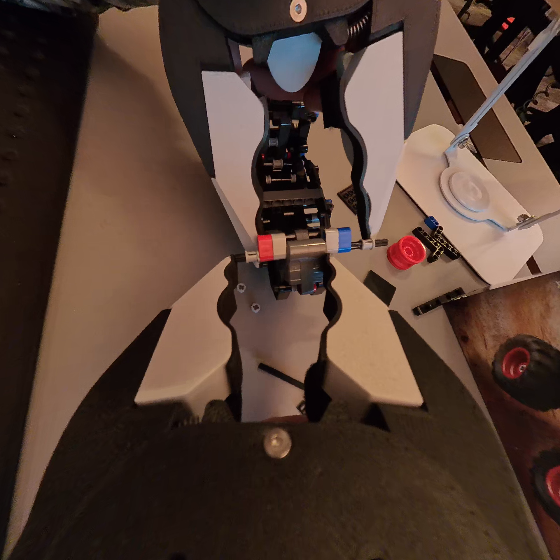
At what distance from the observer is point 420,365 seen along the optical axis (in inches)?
2.77

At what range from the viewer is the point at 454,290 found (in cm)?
24.7

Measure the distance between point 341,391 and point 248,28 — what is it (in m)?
0.13

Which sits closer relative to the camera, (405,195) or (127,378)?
(127,378)

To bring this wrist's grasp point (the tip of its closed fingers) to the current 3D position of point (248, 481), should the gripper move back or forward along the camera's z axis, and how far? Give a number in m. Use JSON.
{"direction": "back", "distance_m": 0.109}

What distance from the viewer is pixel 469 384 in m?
0.22

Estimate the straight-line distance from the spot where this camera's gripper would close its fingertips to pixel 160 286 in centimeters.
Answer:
10.2

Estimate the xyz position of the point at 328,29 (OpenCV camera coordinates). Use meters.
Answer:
(0.018, -0.093, 0.087)

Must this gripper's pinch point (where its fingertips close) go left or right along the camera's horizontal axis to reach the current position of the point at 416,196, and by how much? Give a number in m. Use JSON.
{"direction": "right", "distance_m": 0.169}

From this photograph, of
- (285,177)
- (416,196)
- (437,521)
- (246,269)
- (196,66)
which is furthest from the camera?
(416,196)

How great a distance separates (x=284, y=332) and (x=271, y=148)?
5.79 inches

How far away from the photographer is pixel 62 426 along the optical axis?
0.14m

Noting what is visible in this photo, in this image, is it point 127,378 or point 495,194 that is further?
point 495,194

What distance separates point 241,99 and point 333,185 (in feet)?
0.62

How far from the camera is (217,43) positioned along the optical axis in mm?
89

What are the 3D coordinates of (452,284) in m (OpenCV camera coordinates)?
(0.191, 0.005, 0.260)

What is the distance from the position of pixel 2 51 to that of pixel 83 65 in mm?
54

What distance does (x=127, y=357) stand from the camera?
2.82 inches

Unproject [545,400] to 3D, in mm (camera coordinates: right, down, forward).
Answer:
(199, 90, 176)

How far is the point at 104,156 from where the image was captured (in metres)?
0.21

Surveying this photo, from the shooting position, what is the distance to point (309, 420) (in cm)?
17.6

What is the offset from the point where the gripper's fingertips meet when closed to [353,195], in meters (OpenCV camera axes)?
(0.084, -0.081, 0.116)

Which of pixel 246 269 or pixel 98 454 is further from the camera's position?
pixel 246 269

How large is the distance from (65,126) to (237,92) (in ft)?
0.65

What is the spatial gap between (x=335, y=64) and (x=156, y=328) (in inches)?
5.64

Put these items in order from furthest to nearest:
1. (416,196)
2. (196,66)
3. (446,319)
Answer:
(416,196), (446,319), (196,66)

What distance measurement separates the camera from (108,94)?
233mm
